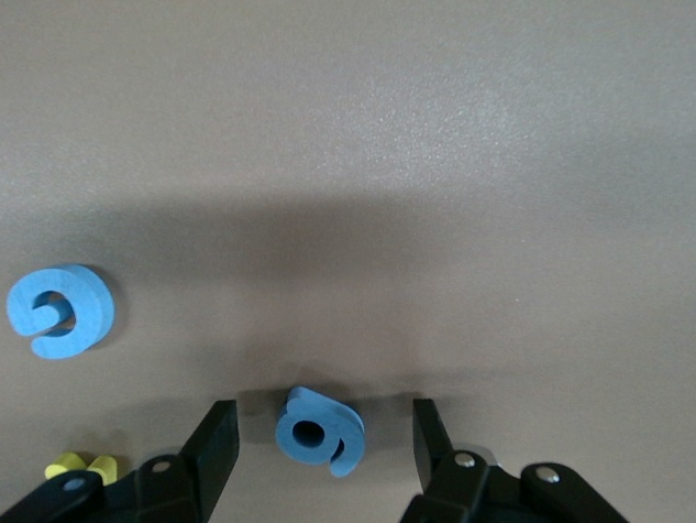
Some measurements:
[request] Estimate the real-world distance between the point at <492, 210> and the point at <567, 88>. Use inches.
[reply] 1.8 inches
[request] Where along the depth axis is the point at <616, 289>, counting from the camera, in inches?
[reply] 5.8 inches
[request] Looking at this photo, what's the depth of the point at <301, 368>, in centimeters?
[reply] 15.4 centimeters
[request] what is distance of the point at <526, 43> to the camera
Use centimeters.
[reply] 13.4 centimeters
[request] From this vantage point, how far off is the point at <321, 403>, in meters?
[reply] 0.150 meters
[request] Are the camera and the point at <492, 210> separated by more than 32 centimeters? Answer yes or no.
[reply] no
